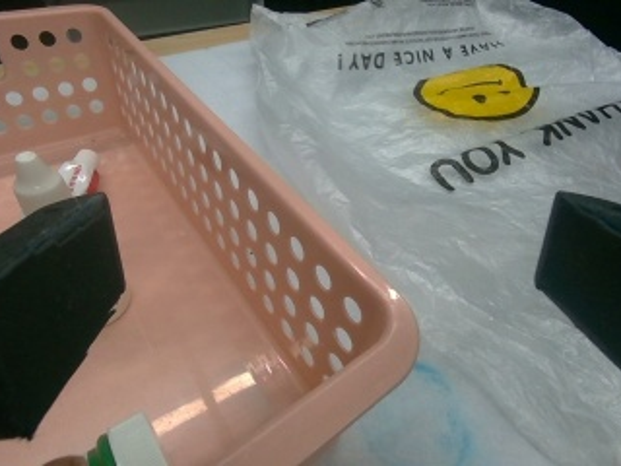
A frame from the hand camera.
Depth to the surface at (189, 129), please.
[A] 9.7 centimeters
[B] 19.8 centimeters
[B] 19.8 centimeters
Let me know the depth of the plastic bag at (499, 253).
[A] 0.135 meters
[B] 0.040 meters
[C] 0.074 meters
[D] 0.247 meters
[D] 0.247 meters
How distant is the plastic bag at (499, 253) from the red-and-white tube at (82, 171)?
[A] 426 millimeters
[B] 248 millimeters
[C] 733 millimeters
[B] 248 millimeters
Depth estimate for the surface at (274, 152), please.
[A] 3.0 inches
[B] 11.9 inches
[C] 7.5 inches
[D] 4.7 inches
[B] 11.9 inches
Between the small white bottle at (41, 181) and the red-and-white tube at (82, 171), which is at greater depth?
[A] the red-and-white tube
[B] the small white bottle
[A] the red-and-white tube
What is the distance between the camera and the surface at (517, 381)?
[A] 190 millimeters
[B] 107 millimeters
[A] 190 millimeters
